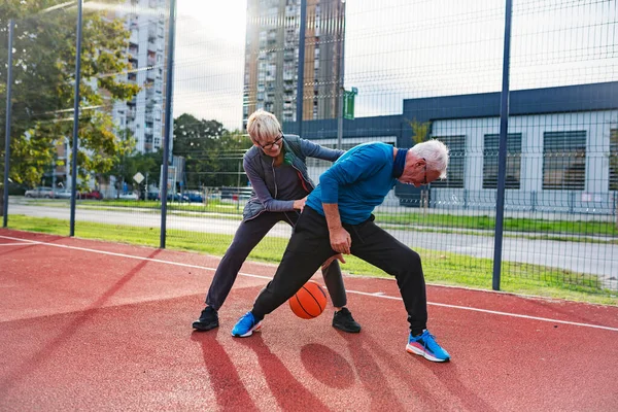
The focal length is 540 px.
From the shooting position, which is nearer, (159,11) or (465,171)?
(465,171)

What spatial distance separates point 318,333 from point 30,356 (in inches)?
81.4

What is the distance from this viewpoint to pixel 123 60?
795 inches

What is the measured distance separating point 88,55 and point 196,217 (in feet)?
36.9

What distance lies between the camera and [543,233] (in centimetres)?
1563

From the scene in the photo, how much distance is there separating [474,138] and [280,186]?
13.9 ft

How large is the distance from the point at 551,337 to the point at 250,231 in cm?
261

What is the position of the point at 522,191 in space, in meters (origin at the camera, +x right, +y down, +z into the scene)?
(3.03, -0.21, 7.63)

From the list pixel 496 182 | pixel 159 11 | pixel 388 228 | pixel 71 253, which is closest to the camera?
pixel 496 182

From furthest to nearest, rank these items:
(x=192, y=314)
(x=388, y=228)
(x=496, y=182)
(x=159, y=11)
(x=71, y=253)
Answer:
(x=388, y=228) → (x=159, y=11) → (x=71, y=253) → (x=496, y=182) → (x=192, y=314)

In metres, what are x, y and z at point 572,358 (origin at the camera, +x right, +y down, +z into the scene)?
(1.86, 1.08, 3.81)

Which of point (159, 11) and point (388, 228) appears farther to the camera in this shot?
point (388, 228)

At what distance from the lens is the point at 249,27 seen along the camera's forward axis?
930cm

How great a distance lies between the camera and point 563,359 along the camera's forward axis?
378 cm

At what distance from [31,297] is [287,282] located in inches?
116

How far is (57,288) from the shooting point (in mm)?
5742

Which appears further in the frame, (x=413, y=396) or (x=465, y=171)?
(x=465, y=171)

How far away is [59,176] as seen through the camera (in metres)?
70.6

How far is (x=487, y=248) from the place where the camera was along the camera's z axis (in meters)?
12.0

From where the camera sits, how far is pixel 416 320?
375 cm

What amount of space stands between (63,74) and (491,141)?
1509 centimetres

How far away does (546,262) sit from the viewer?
10.1 metres

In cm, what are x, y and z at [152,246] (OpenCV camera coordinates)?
(-295, 77, 1017)
